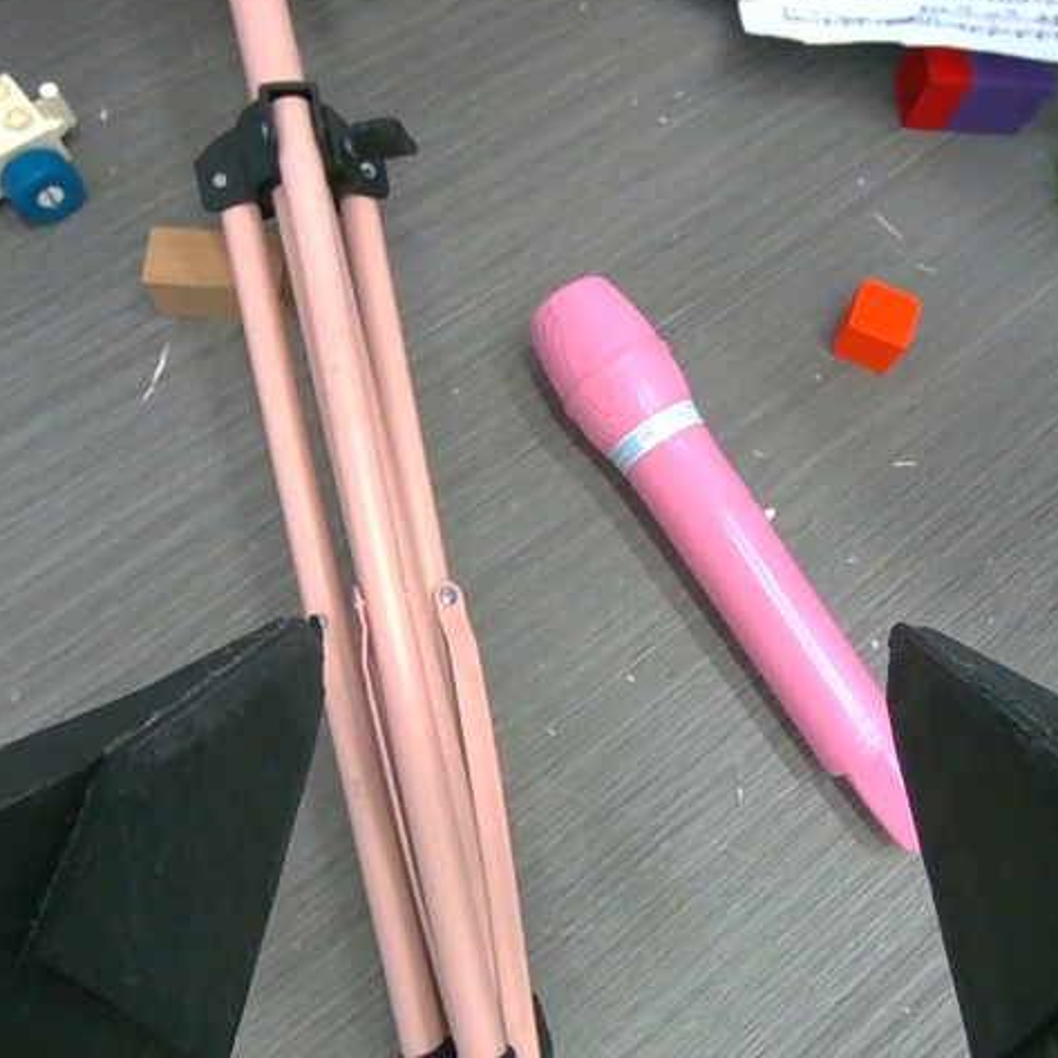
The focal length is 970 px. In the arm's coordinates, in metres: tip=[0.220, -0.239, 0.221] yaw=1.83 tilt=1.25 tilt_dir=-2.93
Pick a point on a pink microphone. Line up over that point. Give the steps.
Pink microphone: at (602, 352)
Going straight down, the gripper lands at: (538, 788)
Offset right in the image: about 0.016 m
Offset up in the image: about 0.147 m
Image right, in the arm's axes = (cos(yaw), sin(yaw)) = (cos(1.83), sin(1.83)) = (-0.256, 0.967)
Image up, in the arm's axes = (-sin(yaw), cos(yaw)) = (-0.967, -0.256)
Move = offset right * image right + offset up * image up = 0.016 * (-0.256, 0.967) + 0.147 * (-0.967, -0.256) = (-0.146, -0.022) m
Target = tip + move = (0.220, -0.239) + (-0.146, -0.022) = (0.074, -0.261) m
Distance to move = sqrt((-0.146)^2 + (-0.022)^2) = 0.148 m
Lined up to begin with (within 0.02 m)? 0.148 >= 0.02, so no
